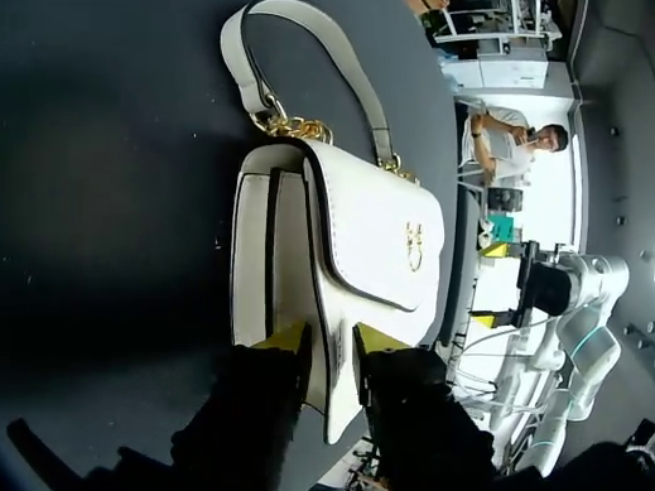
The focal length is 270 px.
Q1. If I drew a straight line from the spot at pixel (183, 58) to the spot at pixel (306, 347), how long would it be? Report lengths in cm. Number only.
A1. 12.9

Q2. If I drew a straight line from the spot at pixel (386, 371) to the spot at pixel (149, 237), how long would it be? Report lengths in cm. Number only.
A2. 9.7

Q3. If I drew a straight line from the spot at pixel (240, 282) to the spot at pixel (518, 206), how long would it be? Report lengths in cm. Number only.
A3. 507.9

